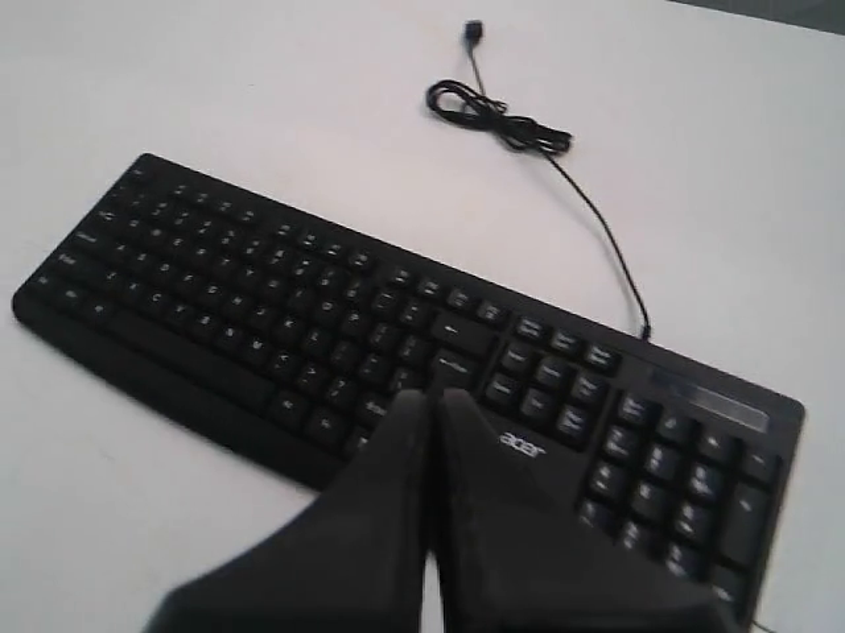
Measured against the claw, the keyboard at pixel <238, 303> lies left.
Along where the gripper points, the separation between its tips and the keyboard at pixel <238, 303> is 25.7 cm.
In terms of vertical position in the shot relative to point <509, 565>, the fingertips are further up.
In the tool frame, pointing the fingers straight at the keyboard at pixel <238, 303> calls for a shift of 10.7 cm left and 6.8 cm down.
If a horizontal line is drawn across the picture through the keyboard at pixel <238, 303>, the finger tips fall below it.
